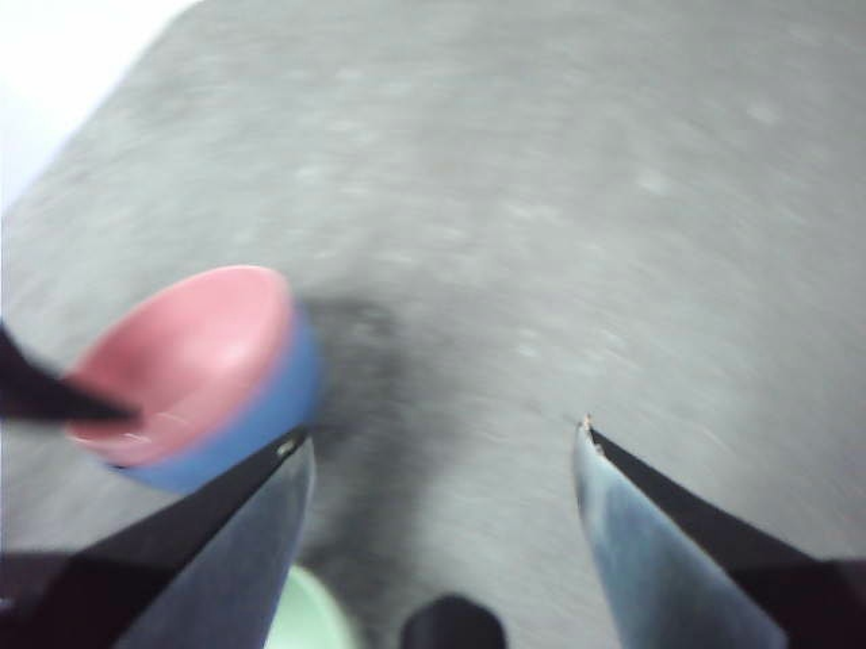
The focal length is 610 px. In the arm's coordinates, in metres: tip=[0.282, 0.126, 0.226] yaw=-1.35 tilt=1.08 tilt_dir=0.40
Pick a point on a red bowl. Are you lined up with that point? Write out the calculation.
Red bowl: pixel (181, 352)
Going straight down, the gripper lands at: (579, 645)
Gap right in the image ~ -0.231 m
Gap up in the image ~ 0.178 m
Image right, in the arm's axes = (cos(yaw), sin(yaw)) = (cos(-1.35), sin(-1.35)) = (0.219, -0.976)
Image up, in the arm's axes = (-sin(yaw), cos(yaw)) = (0.976, 0.219)
Move = gap right * image right + gap up * image up = -0.231 * (0.219, -0.976) + 0.178 * (0.976, 0.219) = (0.123, 0.264) m
Goal = tip + move = (0.282, 0.126) + (0.123, 0.264) = (0.405, 0.390) m
Distance to move = sqrt(0.123**2 + 0.264**2) = 0.291 m
Lined up (within 0.02 m)? 0.291 >= 0.02, so no
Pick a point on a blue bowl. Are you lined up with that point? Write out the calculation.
Blue bowl: pixel (257, 421)
Going straight down, the gripper lands at: (579, 645)
Gap right in the image ~ -0.143 m
Gap up in the image ~ 0.098 m
Image right, in the arm's axes = (cos(yaw), sin(yaw)) = (cos(-1.35), sin(-1.35)) = (0.219, -0.976)
Image up, in the arm's axes = (-sin(yaw), cos(yaw)) = (0.976, 0.219)
Move = gap right * image right + gap up * image up = -0.143 * (0.219, -0.976) + 0.098 * (0.976, 0.219) = (0.064, 0.161) m
Goal = tip + move = (0.282, 0.126) + (0.064, 0.161) = (0.346, 0.287) m
Distance to move = sqrt(0.064**2 + 0.161**2) = 0.173 m
Lined up (within 0.02 m)? 0.173 >= 0.02, so no
